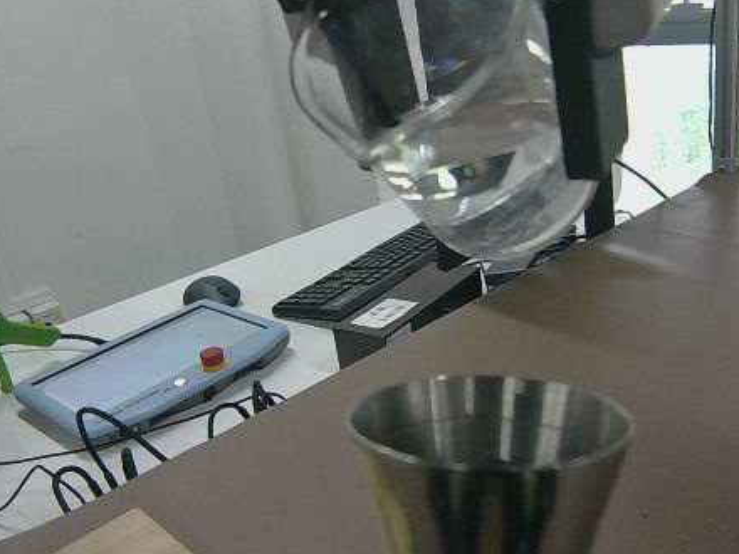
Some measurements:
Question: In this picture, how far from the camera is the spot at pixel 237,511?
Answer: Measured from the camera, the spot at pixel 237,511 is 58.4 cm away.

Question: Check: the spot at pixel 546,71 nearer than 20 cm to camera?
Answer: yes

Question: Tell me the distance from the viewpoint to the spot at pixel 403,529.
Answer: The estimated depth of the spot at pixel 403,529 from the camera is 11.6 cm.

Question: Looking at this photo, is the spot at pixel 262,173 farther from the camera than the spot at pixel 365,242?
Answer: yes

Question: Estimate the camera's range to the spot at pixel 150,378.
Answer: Along the camera's viewing axis, the spot at pixel 150,378 is 99.2 cm out.

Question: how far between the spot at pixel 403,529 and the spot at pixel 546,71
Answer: The real-world distance between the spot at pixel 403,529 and the spot at pixel 546,71 is approximately 8.6 cm.

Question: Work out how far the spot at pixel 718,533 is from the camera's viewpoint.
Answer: Judging by eye, the spot at pixel 718,533 is 48.2 cm from the camera.

